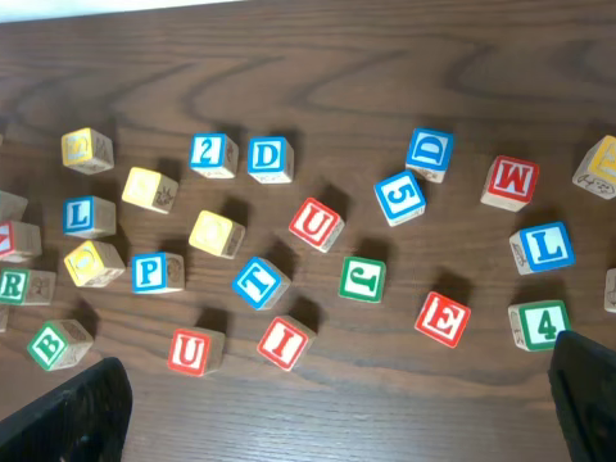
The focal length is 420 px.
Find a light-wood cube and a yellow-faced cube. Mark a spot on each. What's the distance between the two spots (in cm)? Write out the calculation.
Light-wood cube: pixel (86, 145), depth ≈ 37.0 cm
Yellow-faced cube: pixel (152, 188), depth ≈ 35.0 cm
Gap in the image plane ≈ 7.8 cm
Depth gap = 37.0 − 35.0 = 2.0 cm
Distance = √(gap in the image plane² + depth gap²) = √(7.8² + 2.0²) = 8.1 cm
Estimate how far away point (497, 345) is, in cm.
30.7
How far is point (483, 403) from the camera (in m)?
0.30
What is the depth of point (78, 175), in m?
0.40
